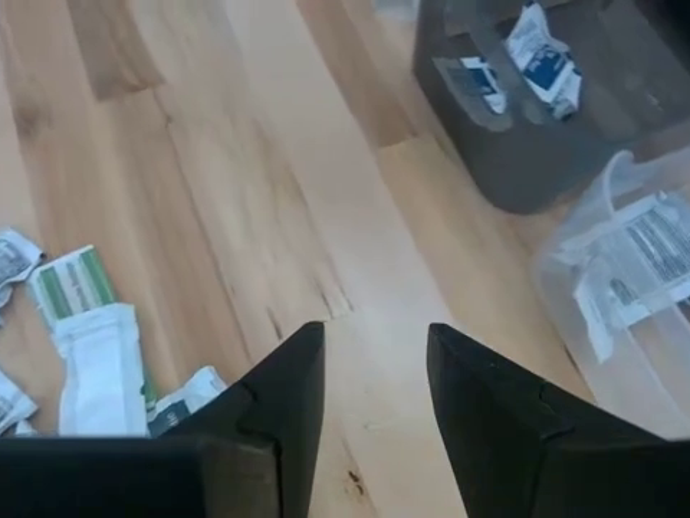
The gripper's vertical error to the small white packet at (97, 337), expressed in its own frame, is 5.2 cm down.
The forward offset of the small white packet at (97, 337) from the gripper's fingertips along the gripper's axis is 9.1 cm.
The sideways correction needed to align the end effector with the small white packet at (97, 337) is 11.8 cm to the left.
